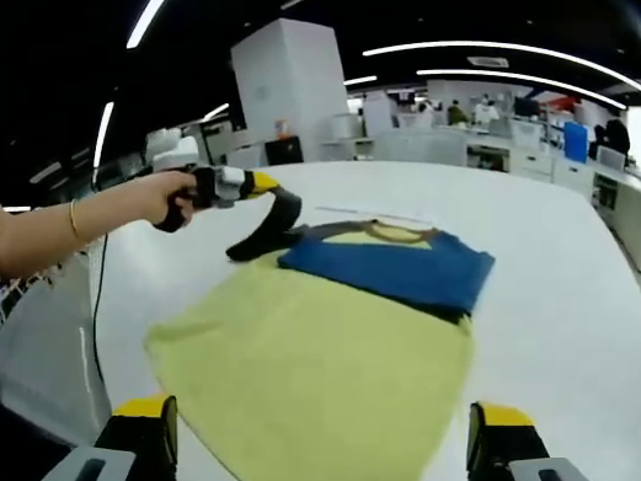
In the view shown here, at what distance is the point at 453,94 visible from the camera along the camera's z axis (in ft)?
16.792

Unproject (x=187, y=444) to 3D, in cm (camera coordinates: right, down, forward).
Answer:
(-11.9, 17.3, 15.4)

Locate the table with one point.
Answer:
(575,322)

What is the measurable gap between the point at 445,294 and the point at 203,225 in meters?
0.682

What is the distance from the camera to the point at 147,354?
0.876 ft

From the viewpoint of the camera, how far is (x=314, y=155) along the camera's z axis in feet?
10.036

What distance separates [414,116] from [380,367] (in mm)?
2518

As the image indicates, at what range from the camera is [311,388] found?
0.202 metres

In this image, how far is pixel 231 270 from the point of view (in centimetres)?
43.2

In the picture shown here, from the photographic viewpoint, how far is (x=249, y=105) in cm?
313.1

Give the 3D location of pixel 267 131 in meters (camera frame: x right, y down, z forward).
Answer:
(-0.671, -1.449, 3.149)

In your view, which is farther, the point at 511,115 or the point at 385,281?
the point at 511,115

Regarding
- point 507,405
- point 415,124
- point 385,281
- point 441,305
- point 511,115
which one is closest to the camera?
point 507,405

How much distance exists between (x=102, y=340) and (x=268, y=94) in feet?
10.788

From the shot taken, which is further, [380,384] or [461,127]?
[461,127]

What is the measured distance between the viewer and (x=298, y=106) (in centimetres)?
275.3

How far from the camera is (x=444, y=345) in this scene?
0.708 feet

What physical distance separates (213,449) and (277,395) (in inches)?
3.08
